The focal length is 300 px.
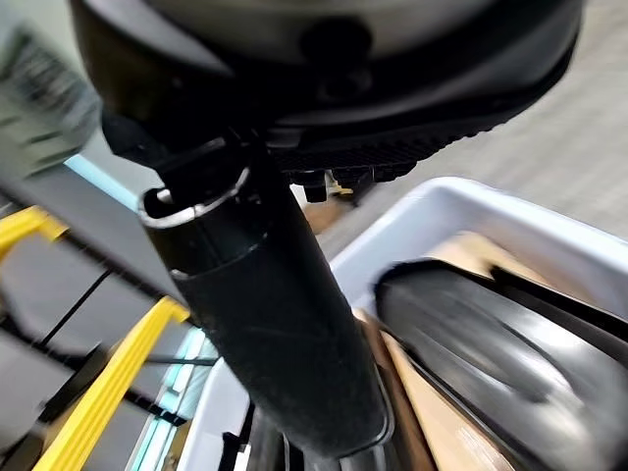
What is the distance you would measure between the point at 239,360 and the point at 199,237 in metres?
0.035

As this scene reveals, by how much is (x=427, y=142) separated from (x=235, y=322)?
6.5 centimetres

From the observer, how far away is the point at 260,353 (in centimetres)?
7.6

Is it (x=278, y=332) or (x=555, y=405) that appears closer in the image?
(x=278, y=332)

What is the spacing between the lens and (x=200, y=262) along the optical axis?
2.54 inches

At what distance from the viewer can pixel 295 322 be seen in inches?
3.03

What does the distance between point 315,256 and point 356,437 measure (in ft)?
0.223

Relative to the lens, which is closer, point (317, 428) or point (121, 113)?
point (121, 113)

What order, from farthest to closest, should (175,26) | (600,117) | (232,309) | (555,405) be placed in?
1. (600,117)
2. (555,405)
3. (232,309)
4. (175,26)

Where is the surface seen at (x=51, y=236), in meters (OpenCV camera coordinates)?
(-0.615, -0.017, 0.705)

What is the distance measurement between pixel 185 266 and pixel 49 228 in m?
0.873

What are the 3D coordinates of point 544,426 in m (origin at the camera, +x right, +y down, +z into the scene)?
(0.147, 0.115, 0.187)

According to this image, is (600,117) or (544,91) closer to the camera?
(544,91)

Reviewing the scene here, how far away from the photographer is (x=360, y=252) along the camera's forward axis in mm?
401

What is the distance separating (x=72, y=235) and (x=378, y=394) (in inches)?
35.50

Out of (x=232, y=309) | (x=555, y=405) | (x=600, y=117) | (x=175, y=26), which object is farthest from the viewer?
(x=600, y=117)

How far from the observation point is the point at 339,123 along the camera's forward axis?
0.066 m

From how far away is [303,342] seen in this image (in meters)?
0.079

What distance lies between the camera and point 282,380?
3.21 inches

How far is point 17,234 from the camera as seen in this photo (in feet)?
2.102

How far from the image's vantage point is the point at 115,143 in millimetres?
63

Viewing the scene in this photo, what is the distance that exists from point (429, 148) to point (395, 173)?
0.050 feet

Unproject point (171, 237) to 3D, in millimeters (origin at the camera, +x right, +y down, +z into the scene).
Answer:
(-30, -1, 63)
